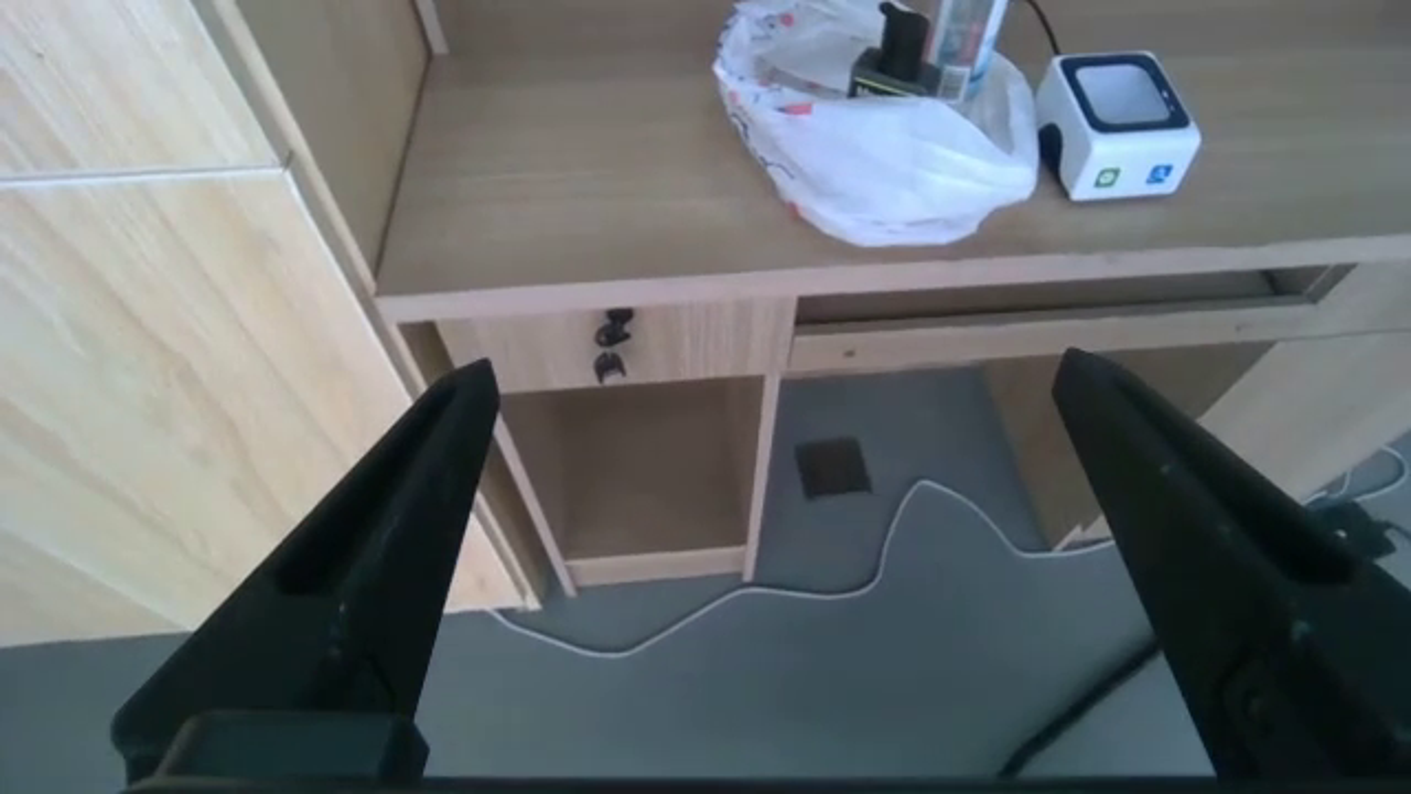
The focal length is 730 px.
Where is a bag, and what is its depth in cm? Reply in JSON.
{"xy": [885, 153], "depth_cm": 52.3}
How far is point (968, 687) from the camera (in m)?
1.06
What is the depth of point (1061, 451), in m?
1.12
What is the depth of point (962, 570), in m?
1.16
